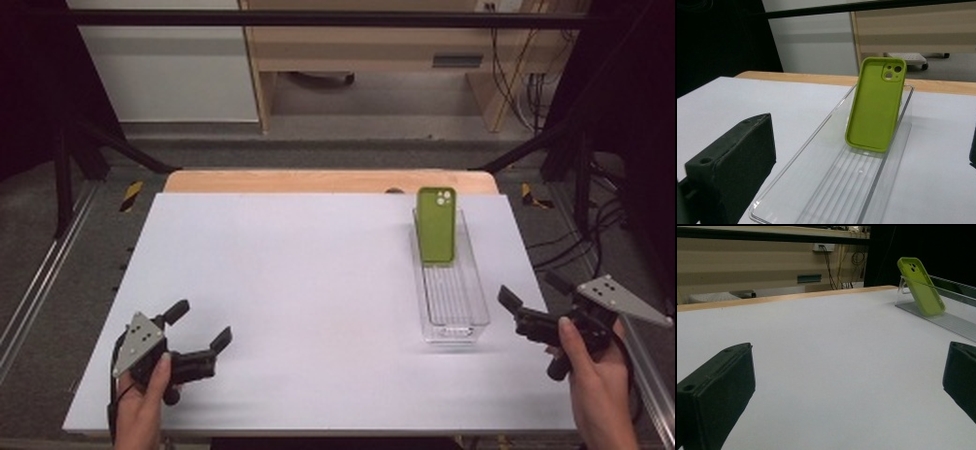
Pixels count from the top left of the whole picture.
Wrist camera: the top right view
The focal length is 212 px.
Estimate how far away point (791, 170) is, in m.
0.23
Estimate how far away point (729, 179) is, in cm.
6.3
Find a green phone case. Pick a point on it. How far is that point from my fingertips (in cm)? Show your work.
Where the fingertips would meet: pixel (869, 119), depth ≈ 11.2 cm
Green phone case: pixel (874, 104), depth ≈ 33.7 cm
Ahead = object depth - fingertip depth = 33.7 - 11.2 = 22.5 cm
Right of the fingertips ≈ 2.5 cm
Down from the fingertips ≈ -1.1 cm
Straight-line distance = √(ahead² + right² + down²) = √(22.5² + 2.5² + (-1.1)²) = 22.7 cm
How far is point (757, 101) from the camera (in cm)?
52.6
